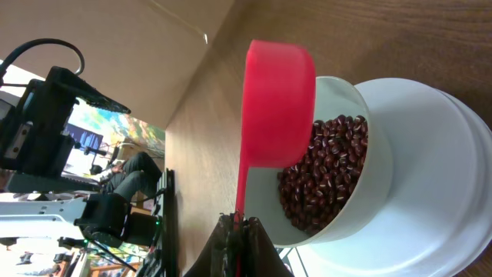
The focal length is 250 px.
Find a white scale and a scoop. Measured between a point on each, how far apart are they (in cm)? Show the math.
White scale: at (426, 235), depth: about 13.3 cm
Scoop: at (279, 89), depth: about 9.9 cm
Difference in the image plane: about 11.1 cm
Depth difference = 13.3 - 9.9 = 3.4 cm
Distance = sqrt(difference in the image plane^2 + depth difference^2) = sqrt(11.1^2 + 3.4^2) = 11.6 cm
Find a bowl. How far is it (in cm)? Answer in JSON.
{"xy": [339, 97], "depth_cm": 18.2}
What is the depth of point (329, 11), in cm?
35.8
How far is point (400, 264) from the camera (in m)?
0.140
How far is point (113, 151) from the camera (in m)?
2.432
